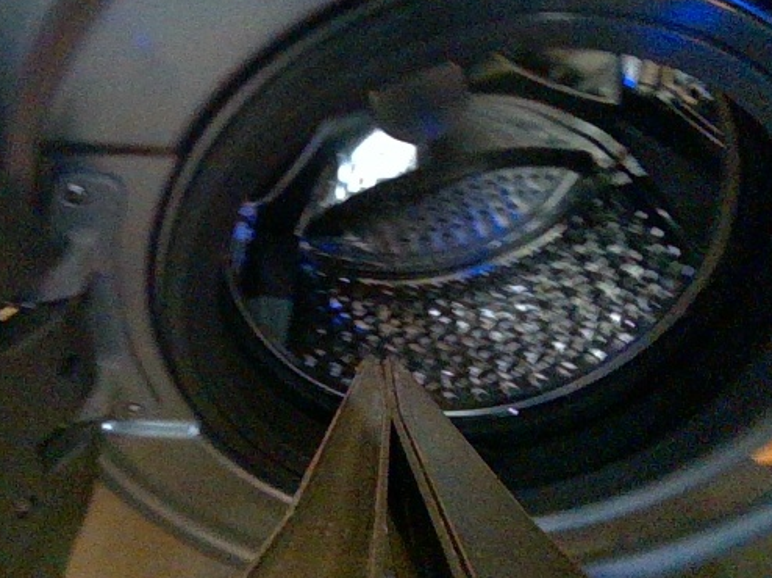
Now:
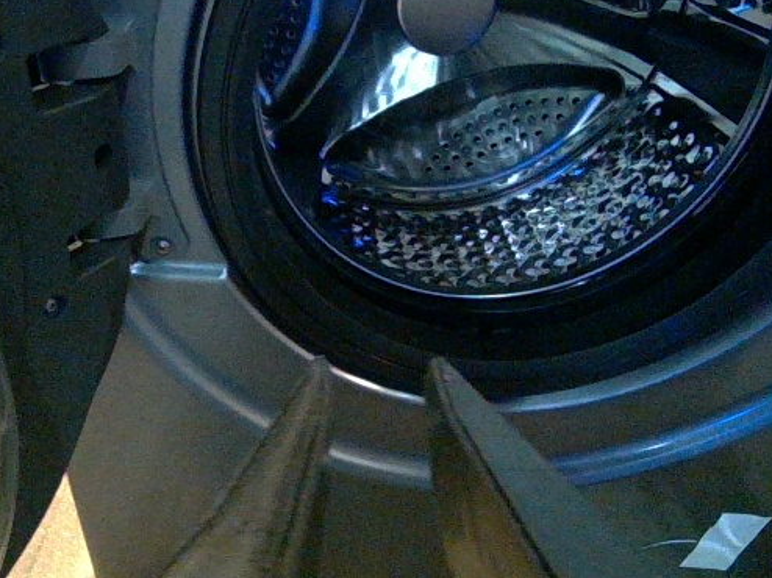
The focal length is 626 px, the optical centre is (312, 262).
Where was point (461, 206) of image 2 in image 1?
[438, 275]
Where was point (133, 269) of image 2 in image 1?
[107, 427]
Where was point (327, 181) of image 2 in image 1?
[306, 252]
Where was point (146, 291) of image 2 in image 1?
[119, 447]
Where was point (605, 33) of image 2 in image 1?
[579, 113]
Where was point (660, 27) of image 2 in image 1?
[629, 114]
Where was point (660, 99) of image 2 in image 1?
[629, 181]
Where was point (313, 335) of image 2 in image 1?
[283, 478]
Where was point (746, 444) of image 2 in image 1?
[702, 568]
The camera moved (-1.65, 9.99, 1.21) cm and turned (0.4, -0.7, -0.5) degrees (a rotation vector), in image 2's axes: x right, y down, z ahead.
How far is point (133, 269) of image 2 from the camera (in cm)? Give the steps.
In image 1: (107, 427)
Lens distortion: small
Without the rotation = (107, 427) rotated by (-0.4, 0.7, 0.5) degrees = (114, 429)
Disparity in y = 429 - 269 = 160 px
Pixels from centre = 429 - 262 = 167 px
Depth = (focal length * move down - pixels from centre * move ahead) / disparity = (626 * 9.99 - 167 * 1.21) / 160 = (6253.74 - 202.07) / 160 = 6051.67 / 160 = 37.8 cm
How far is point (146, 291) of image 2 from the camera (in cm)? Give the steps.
In image 1: (119, 447)
Lens distortion: small
Without the rotation = (119, 447) rotated by (-0.4, 0.7, 0.5) degrees = (125, 449)
Disparity in y = 449 - 291 = 158 px
Pixels from centre = 449 - 262 = 187 px
Depth = (focal length * move down - pixels from centre * move ahead) / disparity = (626 * 9.99 - 187 * 1.21) / 158 = (6253.74 - 226.27) / 158 = 6027.47 / 158 = 38.1 cm
